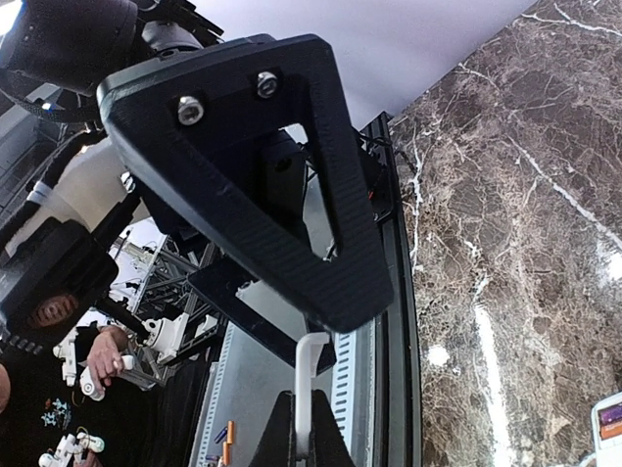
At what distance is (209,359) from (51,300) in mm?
724

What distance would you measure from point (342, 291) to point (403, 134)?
0.554 meters

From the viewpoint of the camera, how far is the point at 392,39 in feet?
1.819

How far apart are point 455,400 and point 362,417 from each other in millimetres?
111

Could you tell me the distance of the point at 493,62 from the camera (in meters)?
0.445

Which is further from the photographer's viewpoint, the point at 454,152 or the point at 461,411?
the point at 454,152

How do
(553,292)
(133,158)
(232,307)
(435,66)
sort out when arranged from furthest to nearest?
(435,66)
(553,292)
(232,307)
(133,158)

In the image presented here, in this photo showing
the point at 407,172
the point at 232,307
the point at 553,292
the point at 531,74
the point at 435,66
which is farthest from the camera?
the point at 435,66

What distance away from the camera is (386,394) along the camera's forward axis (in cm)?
32.1

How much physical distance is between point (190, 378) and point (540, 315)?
34.30 inches

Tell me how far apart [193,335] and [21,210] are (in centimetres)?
84.7

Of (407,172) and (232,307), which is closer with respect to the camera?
(232,307)

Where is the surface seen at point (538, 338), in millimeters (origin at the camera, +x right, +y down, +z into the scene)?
(188, 86, 224)

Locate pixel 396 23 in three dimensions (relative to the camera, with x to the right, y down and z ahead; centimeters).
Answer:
(16.1, -38.9, 52.8)

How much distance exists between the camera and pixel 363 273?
7.6 centimetres

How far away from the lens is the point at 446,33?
51.6 centimetres

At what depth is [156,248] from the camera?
3.252 m

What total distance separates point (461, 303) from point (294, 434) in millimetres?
284

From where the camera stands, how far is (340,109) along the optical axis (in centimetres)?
8.7

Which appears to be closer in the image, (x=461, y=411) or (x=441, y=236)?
(x=461, y=411)

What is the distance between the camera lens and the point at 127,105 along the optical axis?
70 millimetres

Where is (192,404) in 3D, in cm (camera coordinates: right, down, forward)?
(-32.5, 47.5, 80.6)

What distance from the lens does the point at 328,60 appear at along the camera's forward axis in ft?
0.293
